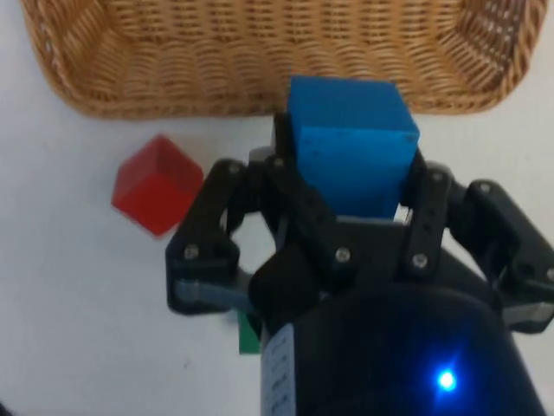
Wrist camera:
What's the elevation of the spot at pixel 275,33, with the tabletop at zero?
Its height is 1.5 centimetres.

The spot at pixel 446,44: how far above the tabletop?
Its height is 1.9 centimetres.

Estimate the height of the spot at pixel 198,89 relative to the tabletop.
It's 5.8 centimetres up.

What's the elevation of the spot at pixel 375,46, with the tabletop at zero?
It's 1.8 centimetres up.

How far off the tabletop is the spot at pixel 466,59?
Its height is 3.7 centimetres.

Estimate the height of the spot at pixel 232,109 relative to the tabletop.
It's 7.1 centimetres up.

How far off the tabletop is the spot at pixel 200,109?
Its height is 7.1 centimetres.

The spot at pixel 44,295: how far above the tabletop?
It's 0.0 centimetres up.

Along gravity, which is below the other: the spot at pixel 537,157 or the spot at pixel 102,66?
It's the spot at pixel 537,157.

